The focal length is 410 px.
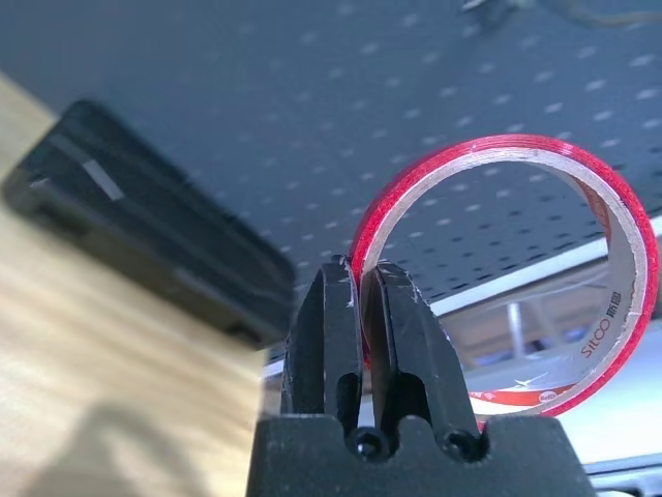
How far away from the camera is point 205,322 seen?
28.5cm

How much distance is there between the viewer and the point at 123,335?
23.5 cm

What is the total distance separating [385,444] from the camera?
0.064 m

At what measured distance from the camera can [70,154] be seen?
220 mm

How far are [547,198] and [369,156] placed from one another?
0.146 meters

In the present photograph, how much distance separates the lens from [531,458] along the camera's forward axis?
61 millimetres

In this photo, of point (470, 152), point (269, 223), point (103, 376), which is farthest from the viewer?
point (269, 223)

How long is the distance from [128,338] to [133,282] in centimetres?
3.5

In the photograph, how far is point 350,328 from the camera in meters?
0.093

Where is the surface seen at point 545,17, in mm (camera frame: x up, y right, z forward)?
(125, 120, 222)

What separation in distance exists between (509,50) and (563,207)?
0.146m

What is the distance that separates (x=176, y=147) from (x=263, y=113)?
0.213ft

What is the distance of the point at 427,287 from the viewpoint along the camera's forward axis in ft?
1.261

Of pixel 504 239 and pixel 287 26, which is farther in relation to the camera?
pixel 504 239

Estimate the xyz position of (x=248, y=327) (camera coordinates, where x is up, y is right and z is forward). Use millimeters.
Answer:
(-57, -54, 290)

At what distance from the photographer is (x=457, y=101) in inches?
10.02

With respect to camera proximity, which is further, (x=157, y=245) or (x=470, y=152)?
(x=157, y=245)

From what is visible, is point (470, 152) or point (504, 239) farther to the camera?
point (504, 239)

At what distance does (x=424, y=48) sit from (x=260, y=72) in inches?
3.76

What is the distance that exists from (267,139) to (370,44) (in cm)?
8.7

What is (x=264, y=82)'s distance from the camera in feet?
0.797

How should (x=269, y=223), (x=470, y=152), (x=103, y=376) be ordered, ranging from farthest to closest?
(x=269, y=223), (x=103, y=376), (x=470, y=152)

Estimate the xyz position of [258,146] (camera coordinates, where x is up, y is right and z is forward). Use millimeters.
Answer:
(67, -45, 273)
